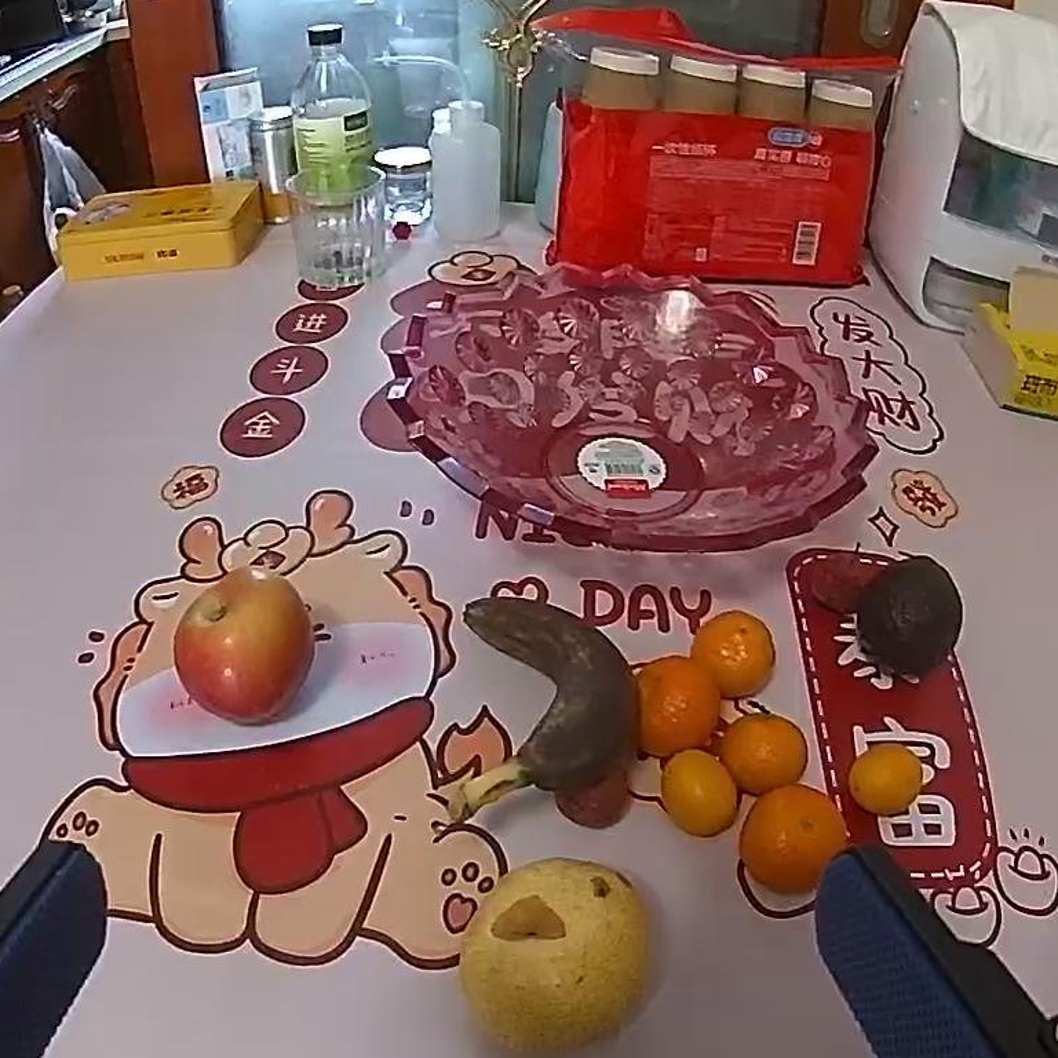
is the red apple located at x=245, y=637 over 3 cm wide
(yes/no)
yes

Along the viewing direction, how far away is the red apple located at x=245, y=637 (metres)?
0.358 m

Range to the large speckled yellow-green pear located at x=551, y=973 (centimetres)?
25.8 cm

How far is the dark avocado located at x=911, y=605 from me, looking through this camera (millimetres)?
371 mm

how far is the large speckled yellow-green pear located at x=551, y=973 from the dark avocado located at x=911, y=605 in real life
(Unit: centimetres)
25.3 cm

